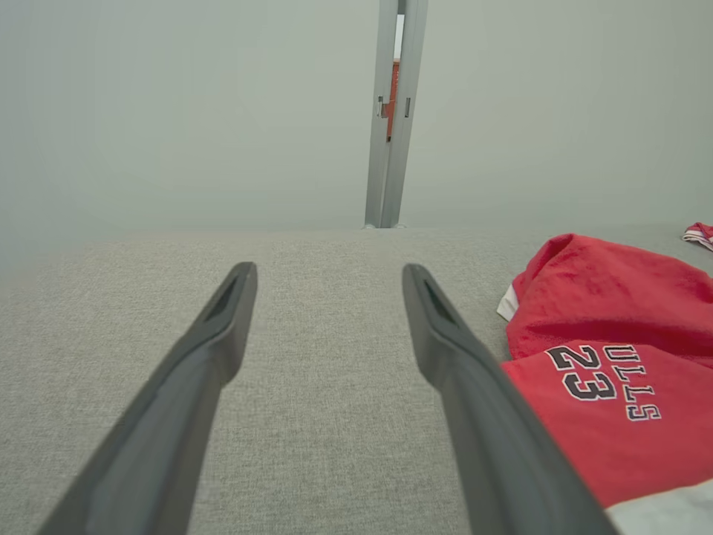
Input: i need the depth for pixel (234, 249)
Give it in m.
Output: Somewhere near 0.412 metres.
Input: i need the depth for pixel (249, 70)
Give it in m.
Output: Somewhere near 0.609 metres.
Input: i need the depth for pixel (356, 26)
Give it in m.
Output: Somewhere near 0.606 metres.
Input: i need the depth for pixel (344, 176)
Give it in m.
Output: Somewhere near 0.743 metres.
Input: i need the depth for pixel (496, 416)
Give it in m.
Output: Somewhere near 0.068 metres.
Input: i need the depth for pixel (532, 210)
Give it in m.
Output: Somewhere near 0.858 metres.
